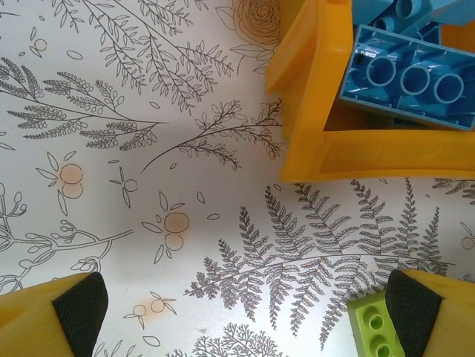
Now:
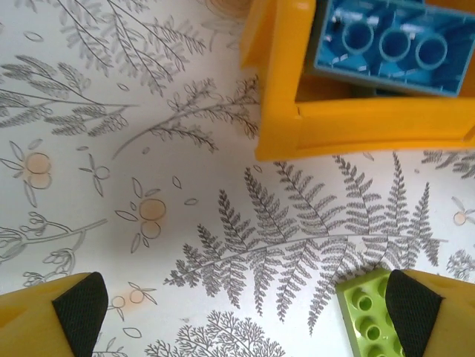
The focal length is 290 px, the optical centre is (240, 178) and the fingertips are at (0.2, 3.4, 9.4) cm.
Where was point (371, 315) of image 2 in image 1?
[381, 333]
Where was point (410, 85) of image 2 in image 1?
[428, 118]
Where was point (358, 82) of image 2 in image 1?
[378, 112]
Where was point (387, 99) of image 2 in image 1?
[407, 130]
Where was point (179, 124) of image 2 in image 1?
[206, 142]
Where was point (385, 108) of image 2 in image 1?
[404, 139]
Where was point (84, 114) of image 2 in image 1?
[116, 129]
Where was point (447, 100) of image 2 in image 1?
[461, 133]
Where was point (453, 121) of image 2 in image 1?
[465, 153]
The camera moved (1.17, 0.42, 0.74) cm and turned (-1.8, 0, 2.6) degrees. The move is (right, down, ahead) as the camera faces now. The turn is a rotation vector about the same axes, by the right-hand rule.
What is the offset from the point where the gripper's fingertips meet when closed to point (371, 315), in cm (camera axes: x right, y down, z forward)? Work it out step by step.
Match in image 1: (381, 333)
Lens distortion: small, but the parallax is too slight for a reliable depth
Depth by eye ≈ 15.2 cm
Right of the camera = (x − centre x) × depth ÷ focal length = (371 − 240) × 15.2 ÷ 290 = 6.9 cm
Down from the camera = (y − centre y) × depth ÷ focal length = (315 − 178) × 15.2 ÷ 290 = 7.2 cm
Offset = (right, down, depth) − fingertips = (6.9, 7.2, 15.2) − (0.2, 3.4, 9.4) = (6.7, 3.8, 5.8) cm
Between the fingers? no
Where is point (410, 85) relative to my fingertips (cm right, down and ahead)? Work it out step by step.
Match in image 1: (428, 118)
Lens distortion: small
With the camera's turn undone = (428, 118) rotated by (1.8, 0, -2.6) degrees = (426, 100)
Shift in x = 426 − 410 = 16 px
Pixels from centre = 426 − 240 = 186 px
Depth = (focal length × move right − pixels from centre × move ahead) ÷ shift = (290 × 1.17 − 186 × 0.74) ÷ 16 = (339.3 − 137.64) ÷ 16 = 201.66 ÷ 16 = 12.6 cm
Right of the camera = (x − centre x) × depth ÷ focal length = (410 − 240) × 12.6 ÷ 290 = 7.4 cm
Down from the camera = (y − centre y) × depth ÷ focal length = (85 − 178) × 12.6 ÷ 290 = -4.0 cm
Offset = (right, down, depth) − fingertips = (7.4, -4.0, 12.6) − (0.2, 3.4, 9.4) = (7.2, -7.4, 3.2) cm
Between the fingers? no
